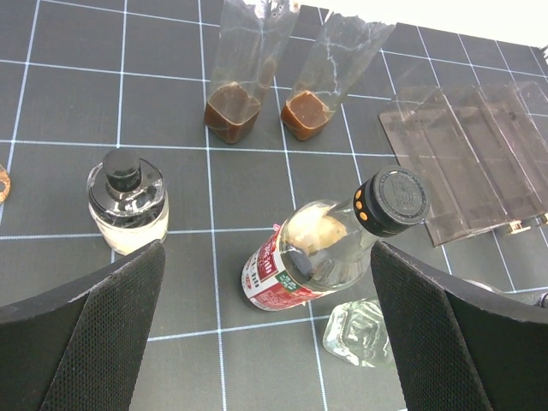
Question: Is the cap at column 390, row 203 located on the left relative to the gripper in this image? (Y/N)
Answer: N

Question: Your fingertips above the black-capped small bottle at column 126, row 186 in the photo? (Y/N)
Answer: N

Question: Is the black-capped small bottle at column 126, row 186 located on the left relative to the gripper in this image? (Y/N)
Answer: Y

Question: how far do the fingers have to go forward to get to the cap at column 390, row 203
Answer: 19 mm

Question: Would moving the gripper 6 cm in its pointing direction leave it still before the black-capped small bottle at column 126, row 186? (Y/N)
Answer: Y

